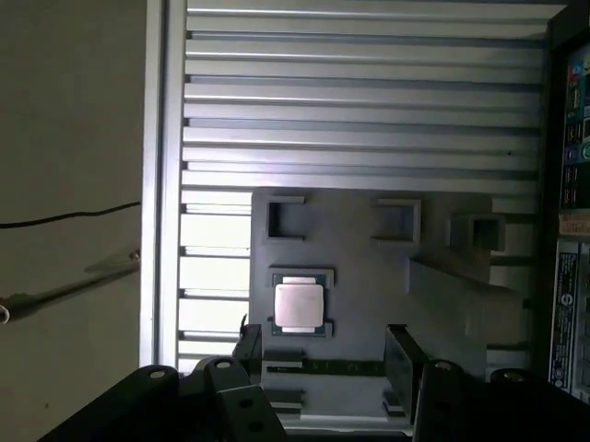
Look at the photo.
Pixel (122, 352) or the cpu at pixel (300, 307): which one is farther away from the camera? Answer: pixel (122, 352)
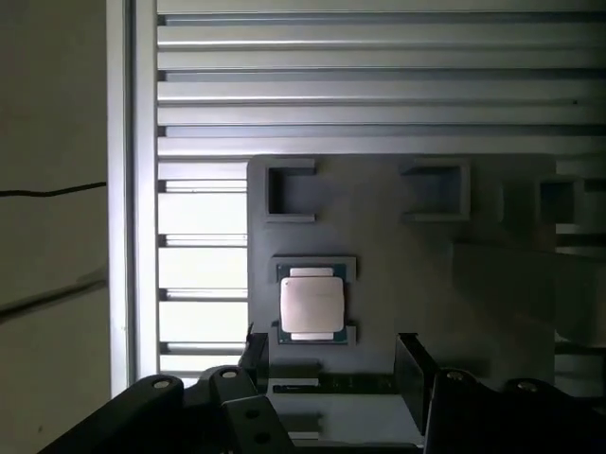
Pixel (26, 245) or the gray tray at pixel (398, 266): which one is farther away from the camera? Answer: pixel (26, 245)
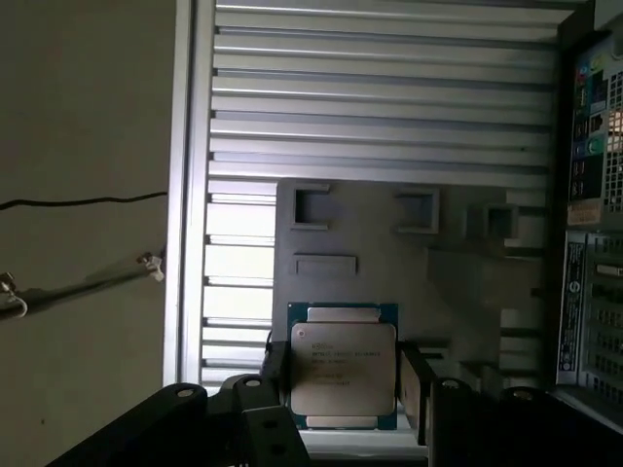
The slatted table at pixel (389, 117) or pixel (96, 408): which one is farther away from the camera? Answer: pixel (96, 408)
